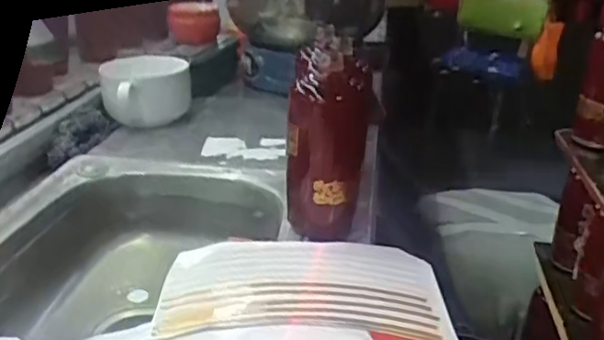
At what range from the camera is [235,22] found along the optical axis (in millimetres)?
1190

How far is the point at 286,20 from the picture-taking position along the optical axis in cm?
115.5

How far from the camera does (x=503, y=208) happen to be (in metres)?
1.298

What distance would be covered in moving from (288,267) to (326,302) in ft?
0.199

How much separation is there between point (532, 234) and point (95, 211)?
35.80 inches

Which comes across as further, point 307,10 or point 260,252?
point 307,10

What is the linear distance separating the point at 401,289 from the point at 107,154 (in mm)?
499

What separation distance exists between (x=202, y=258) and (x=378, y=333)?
19.3 cm

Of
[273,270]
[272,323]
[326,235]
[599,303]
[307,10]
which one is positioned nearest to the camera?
[272,323]

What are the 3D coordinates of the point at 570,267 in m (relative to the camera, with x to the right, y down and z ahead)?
(0.415, 0.151, 0.936)

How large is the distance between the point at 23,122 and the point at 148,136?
0.187m

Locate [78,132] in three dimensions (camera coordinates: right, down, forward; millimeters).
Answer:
(-331, -55, 896)

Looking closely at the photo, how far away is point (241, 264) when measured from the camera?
58.6 cm

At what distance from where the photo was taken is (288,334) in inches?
19.45

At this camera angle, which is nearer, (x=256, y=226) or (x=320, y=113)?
(x=320, y=113)

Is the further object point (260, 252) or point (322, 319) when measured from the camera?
point (260, 252)

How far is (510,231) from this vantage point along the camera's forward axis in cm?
126.8

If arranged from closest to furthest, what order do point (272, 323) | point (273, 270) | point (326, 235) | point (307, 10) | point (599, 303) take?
1. point (272, 323)
2. point (273, 270)
3. point (326, 235)
4. point (599, 303)
5. point (307, 10)

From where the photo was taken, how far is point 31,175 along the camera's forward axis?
2.613 feet

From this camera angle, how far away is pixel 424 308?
1.759 ft

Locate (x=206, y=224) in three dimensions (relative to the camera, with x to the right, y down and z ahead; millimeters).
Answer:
(-129, 74, 817)

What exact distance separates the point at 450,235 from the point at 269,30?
0.543 m

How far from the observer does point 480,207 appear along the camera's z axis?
4.166ft
